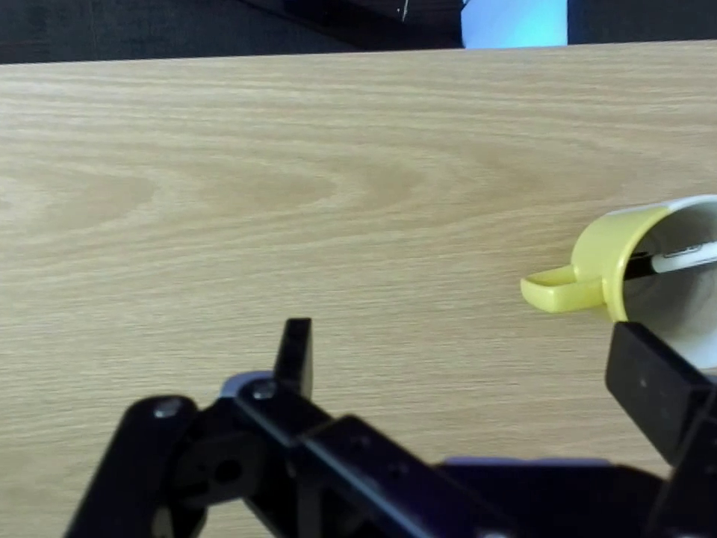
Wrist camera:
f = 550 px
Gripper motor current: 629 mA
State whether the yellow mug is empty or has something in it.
The mug has a black-and-white pen or marker in it.

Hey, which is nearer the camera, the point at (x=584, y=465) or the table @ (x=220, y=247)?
The point at (x=584, y=465).

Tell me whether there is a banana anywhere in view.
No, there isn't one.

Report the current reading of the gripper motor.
629 mA

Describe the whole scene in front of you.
A light wood-grain surface fills most of the view, with a yellow mug at the right edge holding a black-and-white pen or marker. Black gripper parts reach in from the bottom, and the area beyond the far edge of the surface is dark apart from a pale blue object.

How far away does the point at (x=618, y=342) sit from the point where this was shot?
Roughly 0.156 meters.

